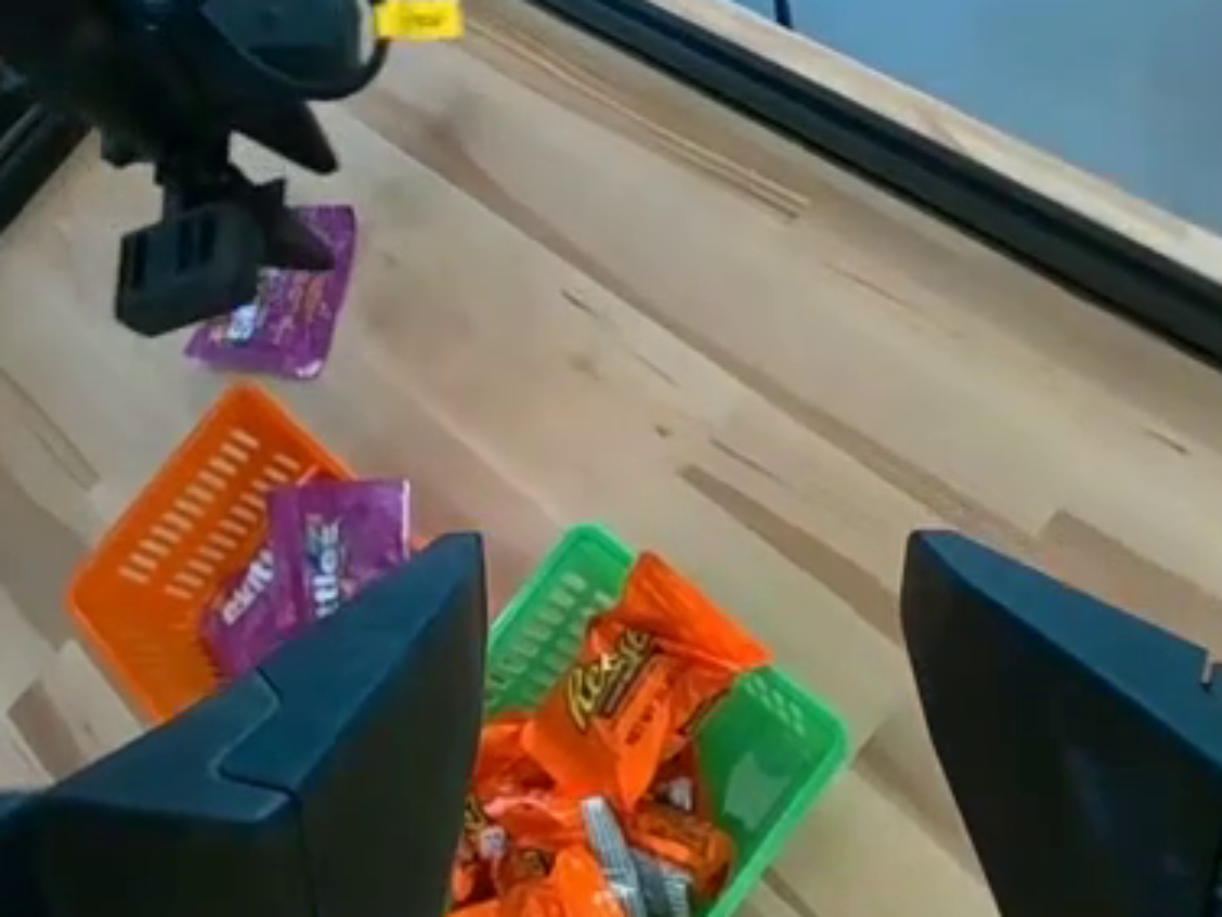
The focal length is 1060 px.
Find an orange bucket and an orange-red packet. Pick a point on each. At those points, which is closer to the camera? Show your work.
Orange bucket: at (180, 544), depth ≈ 43.3 cm
Orange-red packet: at (654, 668), depth ≈ 32.4 cm
Depths: 32.4 < 43.3
Closer to the camera: orange-red packet
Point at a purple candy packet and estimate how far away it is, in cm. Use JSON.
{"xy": [274, 339], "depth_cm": 48.5}
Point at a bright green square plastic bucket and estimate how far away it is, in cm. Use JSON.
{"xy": [771, 739], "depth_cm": 34.3}
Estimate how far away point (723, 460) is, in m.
0.405
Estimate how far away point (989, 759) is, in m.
0.088
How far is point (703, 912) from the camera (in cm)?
31.5
